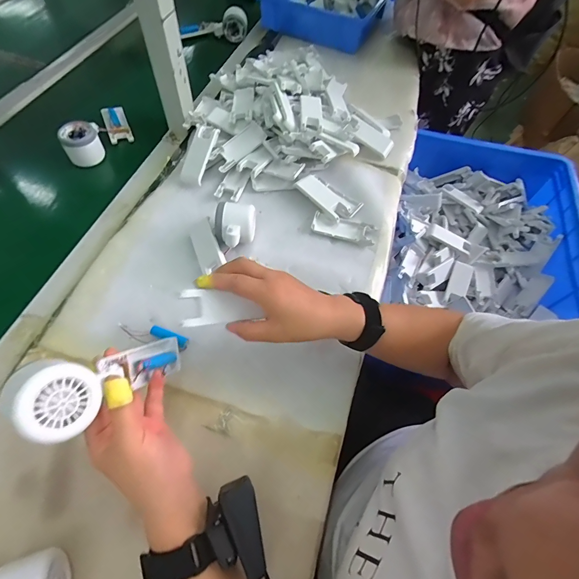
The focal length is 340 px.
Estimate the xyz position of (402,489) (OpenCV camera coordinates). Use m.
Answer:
(0.094, 0.167, 0.287)

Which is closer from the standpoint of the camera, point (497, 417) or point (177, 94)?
point (497, 417)

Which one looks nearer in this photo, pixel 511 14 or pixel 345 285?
pixel 345 285

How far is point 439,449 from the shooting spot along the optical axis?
28.0 centimetres

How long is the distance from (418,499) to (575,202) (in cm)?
67.2

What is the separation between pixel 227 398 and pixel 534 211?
29.61 inches

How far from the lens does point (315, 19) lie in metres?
0.764

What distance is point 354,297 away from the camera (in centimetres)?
39.1

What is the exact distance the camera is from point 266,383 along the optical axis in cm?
43.3

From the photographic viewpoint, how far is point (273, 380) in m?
0.437

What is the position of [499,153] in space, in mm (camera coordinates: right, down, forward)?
(474, -307, 775)

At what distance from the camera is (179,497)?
287 mm

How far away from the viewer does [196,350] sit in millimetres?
440

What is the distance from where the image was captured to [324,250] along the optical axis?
0.537 m

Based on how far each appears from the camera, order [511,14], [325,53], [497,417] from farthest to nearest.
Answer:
[325,53]
[511,14]
[497,417]

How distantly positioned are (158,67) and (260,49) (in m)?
0.320

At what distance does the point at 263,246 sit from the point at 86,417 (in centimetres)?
33.2

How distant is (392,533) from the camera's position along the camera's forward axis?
10.71 inches

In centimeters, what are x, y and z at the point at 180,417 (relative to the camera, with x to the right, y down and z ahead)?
(-12.8, 15.1, 40.5)

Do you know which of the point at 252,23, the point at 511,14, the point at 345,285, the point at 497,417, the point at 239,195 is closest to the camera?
the point at 497,417

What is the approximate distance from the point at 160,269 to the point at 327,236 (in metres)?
0.260

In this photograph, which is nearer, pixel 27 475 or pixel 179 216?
pixel 27 475

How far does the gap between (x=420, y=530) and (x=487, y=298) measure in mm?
531
